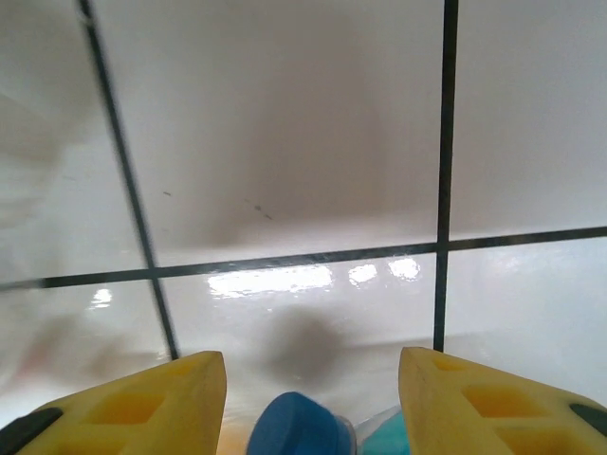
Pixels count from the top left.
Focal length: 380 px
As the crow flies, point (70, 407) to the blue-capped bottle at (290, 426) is 64 millimeters.
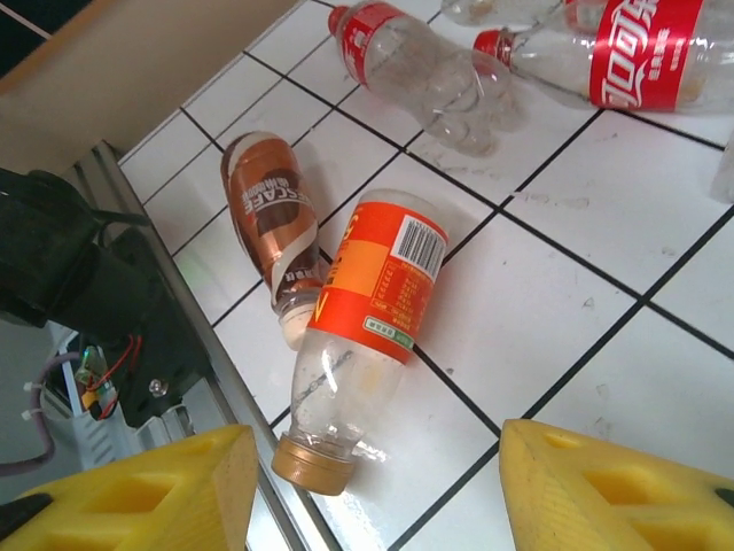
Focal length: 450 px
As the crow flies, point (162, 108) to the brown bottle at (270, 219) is 402 millimeters.
